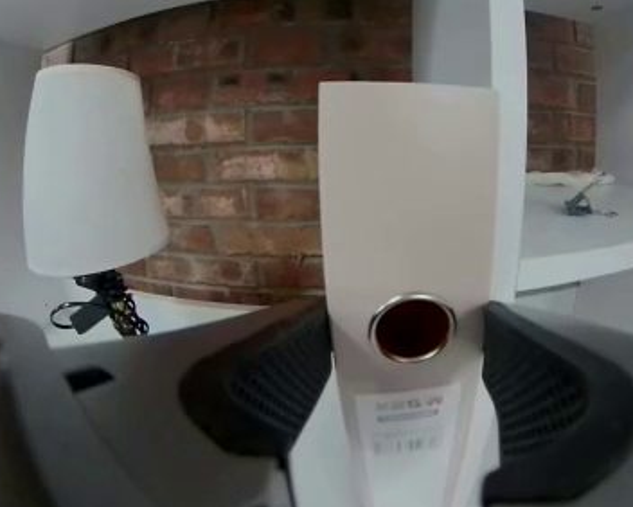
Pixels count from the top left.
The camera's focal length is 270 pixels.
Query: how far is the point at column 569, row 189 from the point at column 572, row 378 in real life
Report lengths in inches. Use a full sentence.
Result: The direct distance between the point at column 572, row 378 and the point at column 569, row 189 works out to 9.7 inches.
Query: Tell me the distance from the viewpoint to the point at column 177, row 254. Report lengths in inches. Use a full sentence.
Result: Seen from the camera, the point at column 177, row 254 lies at a depth of 20.0 inches.
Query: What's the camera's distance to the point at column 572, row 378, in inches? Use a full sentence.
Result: From the lens, the point at column 572, row 378 is about 1.6 inches away.
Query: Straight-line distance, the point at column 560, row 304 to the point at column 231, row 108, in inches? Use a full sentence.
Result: The 3D distance between the point at column 560, row 304 and the point at column 231, row 108 comes to 23.3 inches.
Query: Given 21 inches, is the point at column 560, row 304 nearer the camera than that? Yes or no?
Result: Yes.
